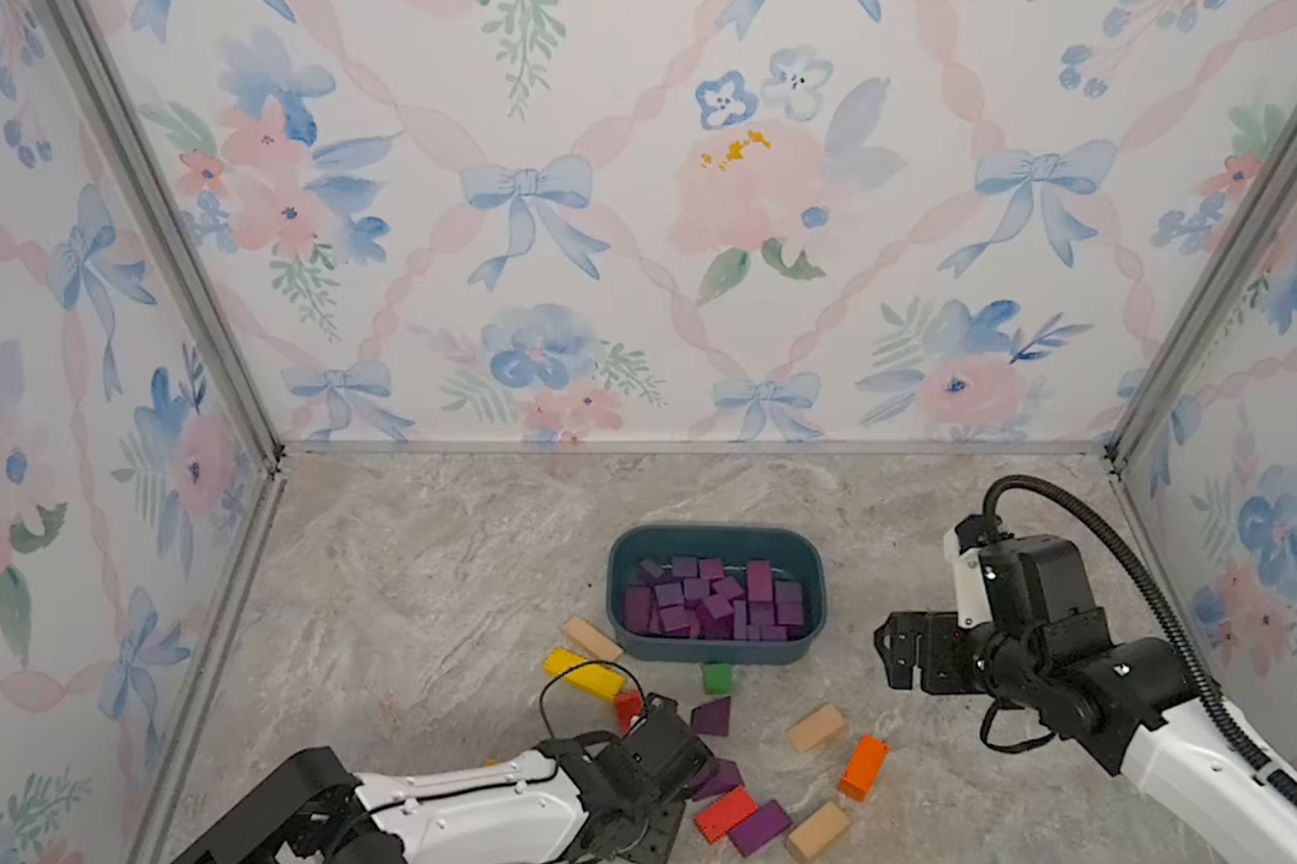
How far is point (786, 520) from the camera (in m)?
1.151
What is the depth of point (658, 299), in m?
1.094
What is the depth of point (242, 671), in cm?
102.1
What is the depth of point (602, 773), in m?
0.651
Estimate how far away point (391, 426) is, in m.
1.242
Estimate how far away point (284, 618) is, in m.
1.060
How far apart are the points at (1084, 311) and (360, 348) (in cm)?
90.3
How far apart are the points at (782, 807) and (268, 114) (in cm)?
87.8
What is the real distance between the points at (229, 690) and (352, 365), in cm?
43.5
